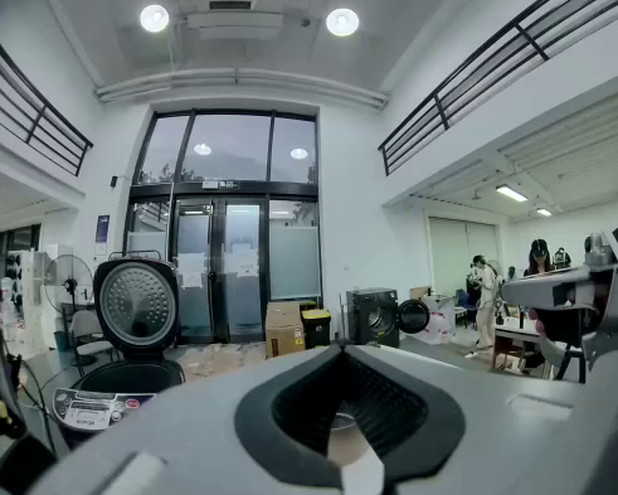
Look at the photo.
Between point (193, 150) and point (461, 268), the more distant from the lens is point (461, 268).
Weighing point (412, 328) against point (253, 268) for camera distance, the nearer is point (412, 328).
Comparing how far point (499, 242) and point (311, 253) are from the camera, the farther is point (499, 242).
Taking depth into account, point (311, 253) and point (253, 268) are 1.0 metres apart.
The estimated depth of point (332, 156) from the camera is 3.3 metres.
